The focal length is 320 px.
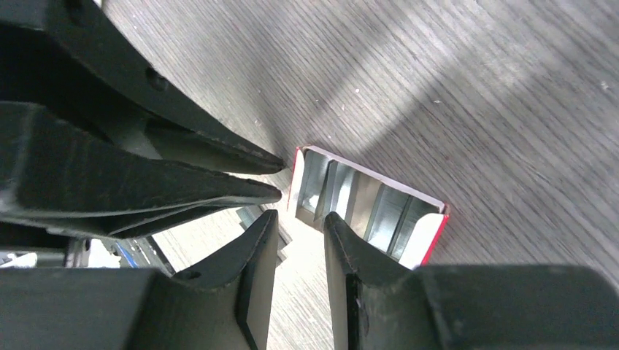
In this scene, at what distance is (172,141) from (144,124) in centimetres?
1.5

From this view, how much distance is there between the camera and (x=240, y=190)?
13.7 centimetres

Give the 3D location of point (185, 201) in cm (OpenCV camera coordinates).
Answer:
(-4.3, 0.8, 11.3)

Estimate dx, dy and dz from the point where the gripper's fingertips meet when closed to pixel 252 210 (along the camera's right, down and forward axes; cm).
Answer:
(-2.9, 0.1, 4.4)

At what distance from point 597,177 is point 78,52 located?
15.2 centimetres

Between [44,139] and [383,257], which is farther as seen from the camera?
[383,257]

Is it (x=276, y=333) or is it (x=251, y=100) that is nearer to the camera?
(x=251, y=100)

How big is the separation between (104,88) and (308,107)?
3.33 inches

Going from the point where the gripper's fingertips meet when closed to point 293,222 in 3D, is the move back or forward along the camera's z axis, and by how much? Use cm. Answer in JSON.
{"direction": "forward", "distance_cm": 3.3}

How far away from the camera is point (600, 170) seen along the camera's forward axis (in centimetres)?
9.6

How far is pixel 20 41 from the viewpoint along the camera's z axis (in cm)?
7.2

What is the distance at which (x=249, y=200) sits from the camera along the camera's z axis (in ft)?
0.51

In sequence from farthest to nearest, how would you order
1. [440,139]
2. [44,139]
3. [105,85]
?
[440,139] > [105,85] > [44,139]

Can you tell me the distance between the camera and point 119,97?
0.10 m

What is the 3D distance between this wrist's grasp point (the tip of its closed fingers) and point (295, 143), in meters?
0.04

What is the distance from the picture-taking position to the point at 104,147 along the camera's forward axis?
85 millimetres

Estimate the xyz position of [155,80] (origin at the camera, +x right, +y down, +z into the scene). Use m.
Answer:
(-0.051, -0.034, 0.108)

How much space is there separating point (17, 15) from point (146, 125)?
4.8 centimetres

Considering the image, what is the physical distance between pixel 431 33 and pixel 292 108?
70 millimetres

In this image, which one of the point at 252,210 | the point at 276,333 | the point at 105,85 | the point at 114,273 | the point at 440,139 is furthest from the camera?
the point at 276,333

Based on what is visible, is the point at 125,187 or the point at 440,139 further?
the point at 440,139

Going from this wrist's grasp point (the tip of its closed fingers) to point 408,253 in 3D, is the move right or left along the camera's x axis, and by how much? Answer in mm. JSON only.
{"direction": "right", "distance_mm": 48}

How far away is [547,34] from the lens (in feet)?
0.30

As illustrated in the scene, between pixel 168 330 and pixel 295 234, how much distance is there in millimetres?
146

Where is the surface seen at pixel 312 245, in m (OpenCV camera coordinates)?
(0.004, 0.038, 0.179)

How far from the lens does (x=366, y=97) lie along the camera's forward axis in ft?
0.43

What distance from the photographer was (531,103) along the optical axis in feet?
0.33
